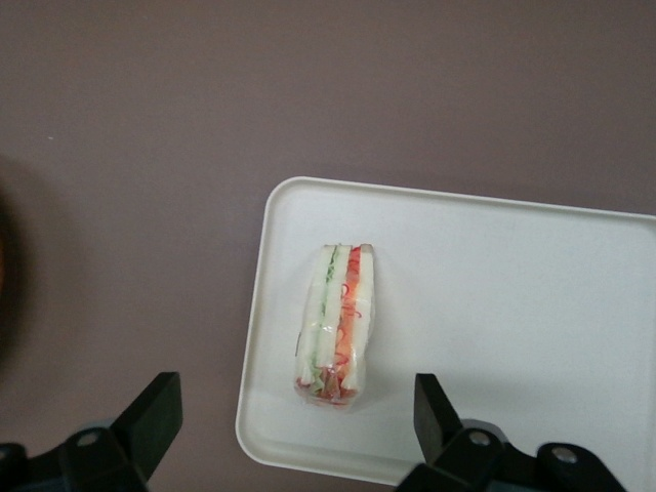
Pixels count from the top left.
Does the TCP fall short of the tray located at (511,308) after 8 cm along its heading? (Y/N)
Y.
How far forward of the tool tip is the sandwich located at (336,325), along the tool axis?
15 cm.
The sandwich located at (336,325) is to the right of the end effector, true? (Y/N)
Y.
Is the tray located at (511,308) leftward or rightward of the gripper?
Right.
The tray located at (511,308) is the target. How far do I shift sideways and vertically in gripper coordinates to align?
Right: 18 cm, then down: 3 cm.
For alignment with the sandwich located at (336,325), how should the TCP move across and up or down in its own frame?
Right: 2 cm, then down: 3 cm.
